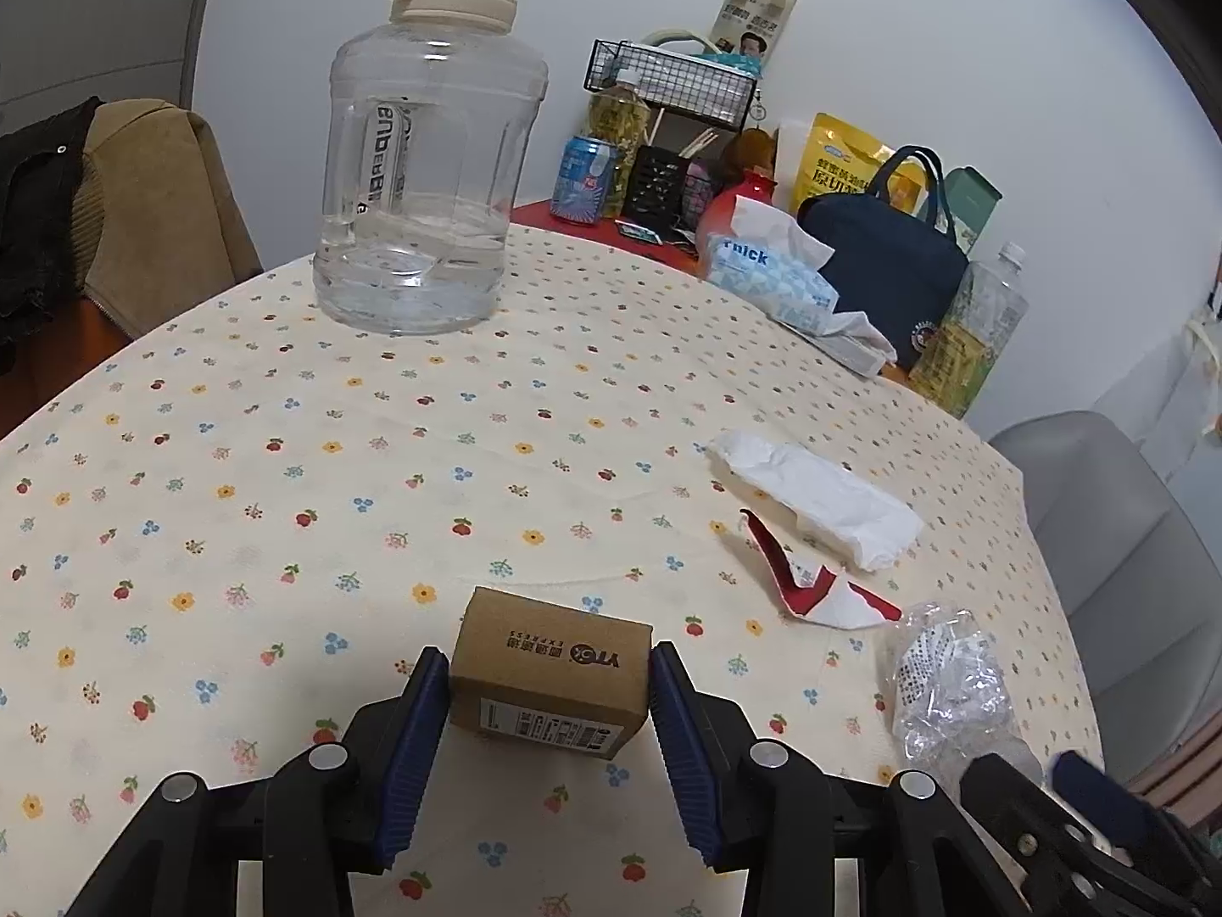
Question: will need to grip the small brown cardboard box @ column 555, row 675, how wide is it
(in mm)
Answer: Looks like 45 mm.

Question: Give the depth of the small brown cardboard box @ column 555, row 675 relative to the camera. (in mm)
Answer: About 112 mm from the camera.

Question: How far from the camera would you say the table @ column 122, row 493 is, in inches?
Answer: The camera is 6.1 in from the table @ column 122, row 493.

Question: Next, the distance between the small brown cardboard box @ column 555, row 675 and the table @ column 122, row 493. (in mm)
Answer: Roughly 178 mm.

